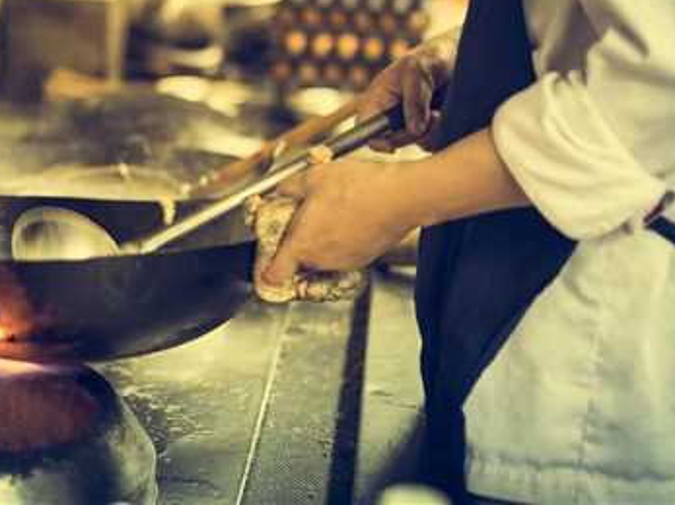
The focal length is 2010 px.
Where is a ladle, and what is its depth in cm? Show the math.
Pixel: (98, 241)
Opposite edges: (16, 257), (436, 101)
Span in the image = √((436 - 16)² + (257 - 101)²) = 448 px
Actual span ≈ 40.8 cm
Distance = focal length · actual span / span in the image = 2010 · 40.8 / 448 = 183.1 cm
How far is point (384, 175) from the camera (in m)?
1.676
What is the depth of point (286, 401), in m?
1.968
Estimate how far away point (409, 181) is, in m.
1.663
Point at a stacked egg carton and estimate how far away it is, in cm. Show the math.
Pixel: (343, 33)
Opposite edges: (273, 53), (425, 8)
Span in the image = √((425 - 273)² + (53 - 8)²) = 159 px
Actual span ≈ 25.4 cm
Distance = focal length · actual span / span in the image = 2010 · 25.4 / 159 = 321.1 cm
